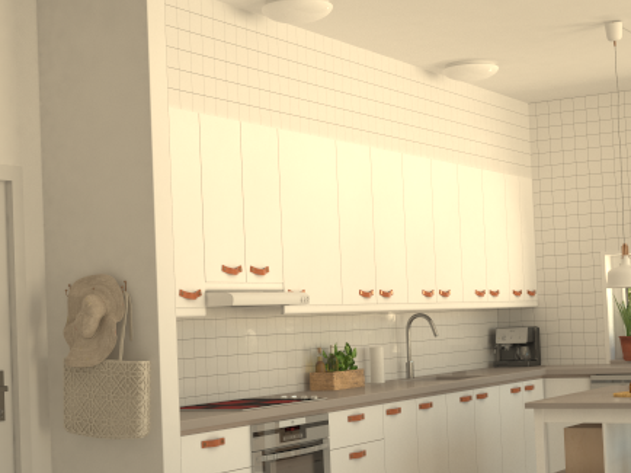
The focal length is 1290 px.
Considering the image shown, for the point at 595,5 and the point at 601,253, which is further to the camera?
the point at 601,253

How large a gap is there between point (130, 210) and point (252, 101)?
4.44ft

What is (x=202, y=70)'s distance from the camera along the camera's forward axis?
6146 millimetres

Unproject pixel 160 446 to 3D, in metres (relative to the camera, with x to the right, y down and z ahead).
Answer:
(-0.63, 0.85, 5.23)

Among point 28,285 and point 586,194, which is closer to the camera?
point 28,285

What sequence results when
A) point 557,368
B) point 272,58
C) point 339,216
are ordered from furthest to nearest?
point 557,368
point 339,216
point 272,58

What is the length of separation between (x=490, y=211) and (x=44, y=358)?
4255 mm

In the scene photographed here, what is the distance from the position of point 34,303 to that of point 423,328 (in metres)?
3.76

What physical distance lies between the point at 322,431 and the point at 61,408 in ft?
4.72

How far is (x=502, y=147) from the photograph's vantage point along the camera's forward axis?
927 cm

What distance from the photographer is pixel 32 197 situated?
556 cm

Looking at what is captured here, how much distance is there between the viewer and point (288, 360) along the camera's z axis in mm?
7231

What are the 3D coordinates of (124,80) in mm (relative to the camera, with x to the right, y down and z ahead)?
(-799, -648, 5395)

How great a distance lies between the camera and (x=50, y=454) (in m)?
5.53

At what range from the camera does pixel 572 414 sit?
6.54 metres

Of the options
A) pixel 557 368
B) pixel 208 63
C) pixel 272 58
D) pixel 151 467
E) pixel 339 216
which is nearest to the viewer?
pixel 151 467

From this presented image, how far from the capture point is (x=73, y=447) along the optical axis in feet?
18.0

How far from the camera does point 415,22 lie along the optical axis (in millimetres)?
6942

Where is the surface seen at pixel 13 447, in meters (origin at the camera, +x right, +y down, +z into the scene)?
(-1.27, 0.89, 5.39)

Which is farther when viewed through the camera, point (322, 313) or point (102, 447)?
point (322, 313)

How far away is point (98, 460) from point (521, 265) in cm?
474

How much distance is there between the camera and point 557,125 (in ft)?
31.6

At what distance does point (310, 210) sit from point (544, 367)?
304 centimetres
